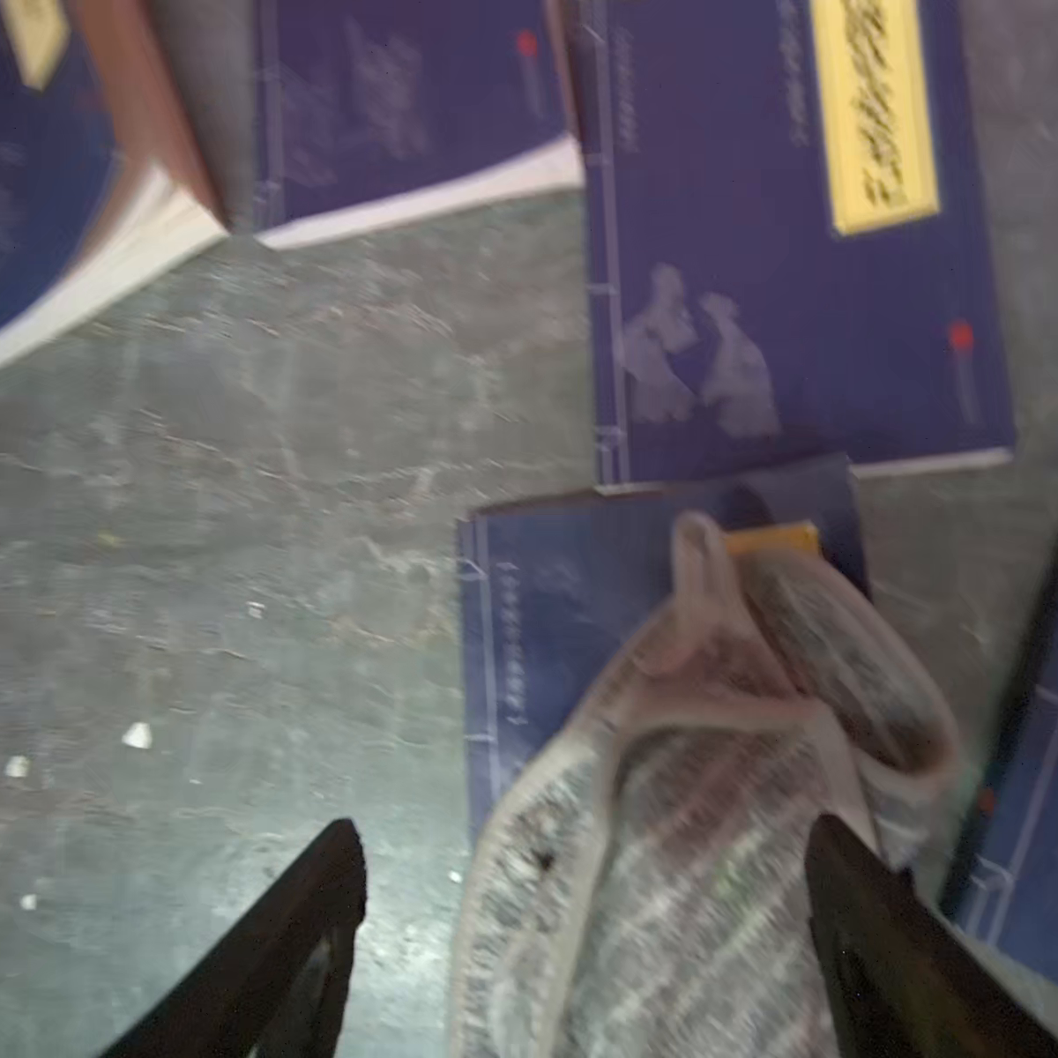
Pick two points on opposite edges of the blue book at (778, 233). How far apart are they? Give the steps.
Real size ≈ 12.9 cm
Opposite edges: (589, 244), (984, 222)
Size in the image = √((984 − 589)² + (244 − 222)²) = 396 px
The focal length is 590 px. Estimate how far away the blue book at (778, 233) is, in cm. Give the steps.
Distance = focal length × real size ÷ size in the image = 590 × 12.9 ÷ 396 = 19.2 cm
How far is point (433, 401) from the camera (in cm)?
22.6
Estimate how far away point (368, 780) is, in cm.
20.5
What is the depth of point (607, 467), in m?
0.207
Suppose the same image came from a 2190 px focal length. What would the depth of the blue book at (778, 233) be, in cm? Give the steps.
Distance = focal length × real size ÷ size in the image = 2190 × 12.9 ÷ 396 = 71.3 cm
